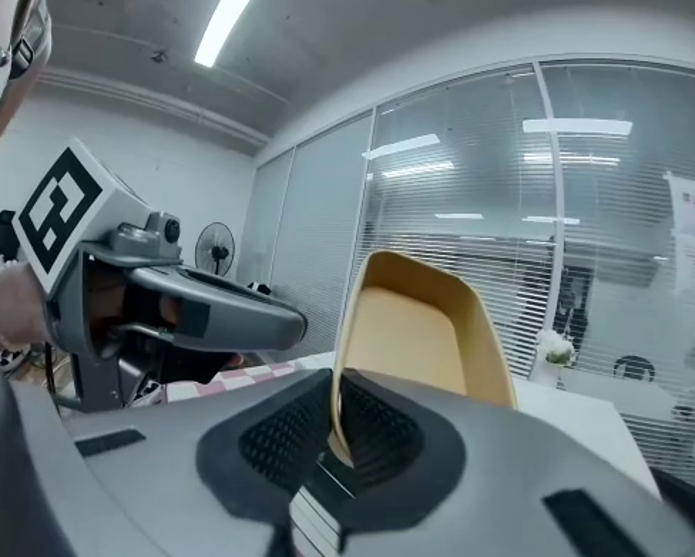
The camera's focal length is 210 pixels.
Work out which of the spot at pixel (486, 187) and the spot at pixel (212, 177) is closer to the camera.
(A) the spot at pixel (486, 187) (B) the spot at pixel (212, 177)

A

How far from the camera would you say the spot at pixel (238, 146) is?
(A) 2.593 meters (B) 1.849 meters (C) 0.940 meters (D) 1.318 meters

A

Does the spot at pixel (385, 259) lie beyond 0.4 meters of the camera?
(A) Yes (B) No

B

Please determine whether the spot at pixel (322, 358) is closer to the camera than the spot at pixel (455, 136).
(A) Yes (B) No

A

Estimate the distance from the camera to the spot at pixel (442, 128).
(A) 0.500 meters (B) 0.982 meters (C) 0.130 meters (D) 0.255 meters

B

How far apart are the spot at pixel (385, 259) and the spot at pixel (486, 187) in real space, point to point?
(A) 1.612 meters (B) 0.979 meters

B

